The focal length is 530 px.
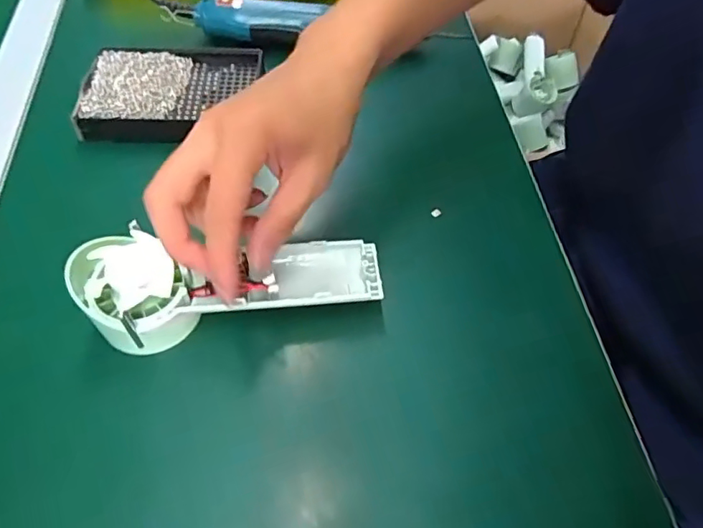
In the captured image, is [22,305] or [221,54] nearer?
[22,305]

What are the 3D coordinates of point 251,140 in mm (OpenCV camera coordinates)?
(-48, -59, 254)

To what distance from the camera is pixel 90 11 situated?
0.513 meters

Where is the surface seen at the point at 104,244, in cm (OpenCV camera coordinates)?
(-14.6, -1.1, 31.3)

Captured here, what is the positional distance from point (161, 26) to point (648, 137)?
0.436m

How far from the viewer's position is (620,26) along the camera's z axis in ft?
1.094

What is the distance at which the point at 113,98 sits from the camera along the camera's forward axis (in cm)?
41.3

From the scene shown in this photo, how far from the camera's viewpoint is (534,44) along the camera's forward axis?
1.048 metres

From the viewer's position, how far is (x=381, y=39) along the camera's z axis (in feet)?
1.043

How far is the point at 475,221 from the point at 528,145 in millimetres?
695

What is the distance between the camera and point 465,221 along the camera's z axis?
38.2 centimetres

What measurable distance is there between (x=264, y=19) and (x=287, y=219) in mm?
265

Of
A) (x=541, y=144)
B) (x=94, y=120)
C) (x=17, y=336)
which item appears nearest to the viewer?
(x=17, y=336)

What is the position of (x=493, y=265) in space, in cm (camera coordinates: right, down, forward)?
(9.9, 0.1, 37.1)

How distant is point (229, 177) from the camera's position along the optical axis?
0.261m

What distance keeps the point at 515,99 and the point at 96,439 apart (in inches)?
38.54

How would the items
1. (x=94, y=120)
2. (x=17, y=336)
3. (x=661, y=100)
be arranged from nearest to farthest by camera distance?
(x=661, y=100) < (x=17, y=336) < (x=94, y=120)

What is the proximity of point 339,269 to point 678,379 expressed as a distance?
0.216m

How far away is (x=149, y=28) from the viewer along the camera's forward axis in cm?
51.1

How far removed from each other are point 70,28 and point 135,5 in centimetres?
6.8

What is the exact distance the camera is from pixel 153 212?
270mm

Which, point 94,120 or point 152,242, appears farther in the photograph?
point 94,120

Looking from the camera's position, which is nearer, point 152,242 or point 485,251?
point 152,242
